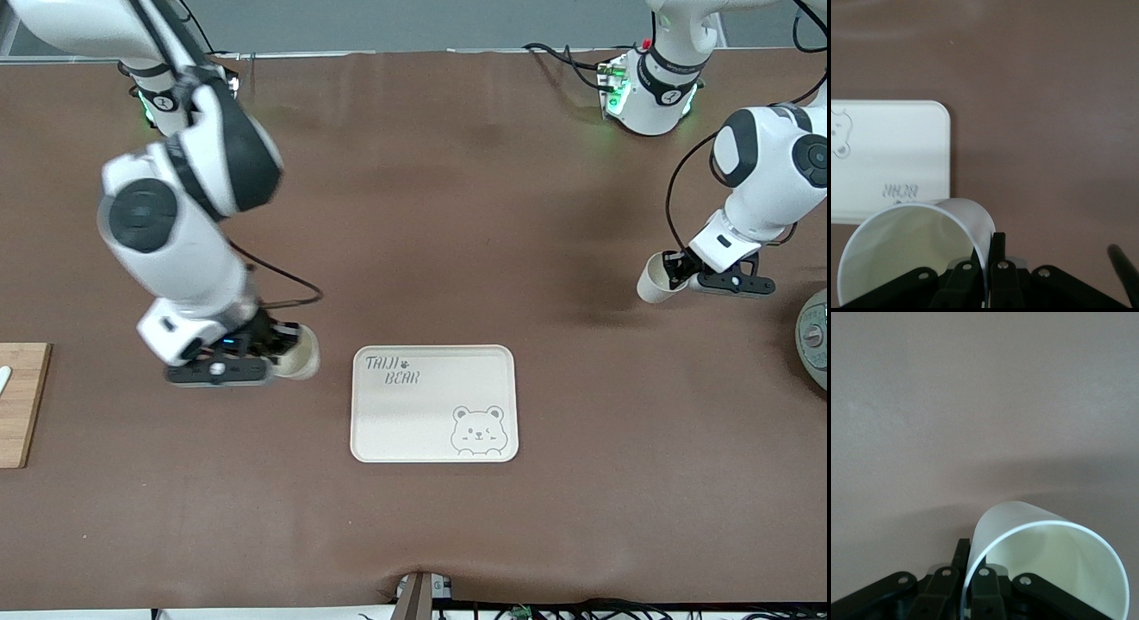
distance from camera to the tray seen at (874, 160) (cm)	46.6
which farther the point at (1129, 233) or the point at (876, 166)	point at (876, 166)
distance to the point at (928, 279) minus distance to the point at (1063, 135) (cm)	-30.2
